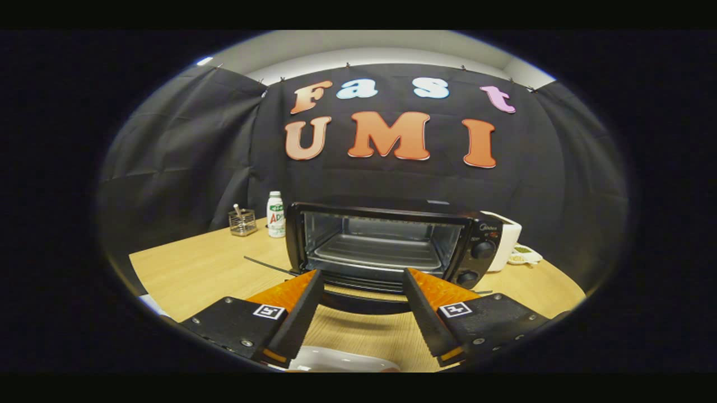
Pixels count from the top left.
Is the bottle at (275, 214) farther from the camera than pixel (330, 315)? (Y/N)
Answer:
Y
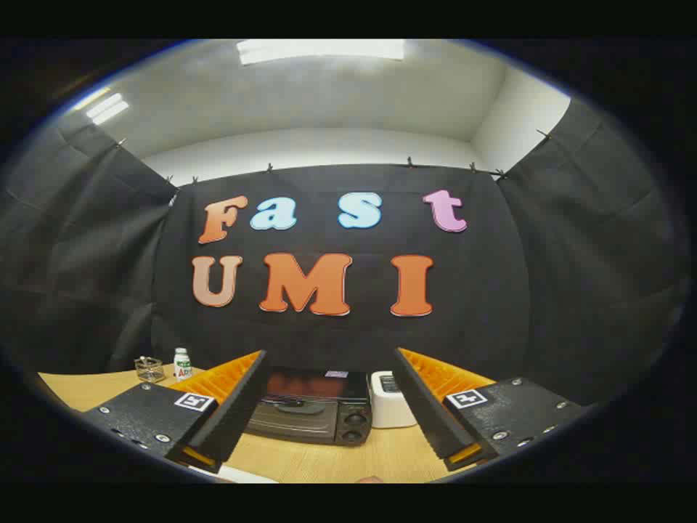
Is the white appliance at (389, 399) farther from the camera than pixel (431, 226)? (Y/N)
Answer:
N
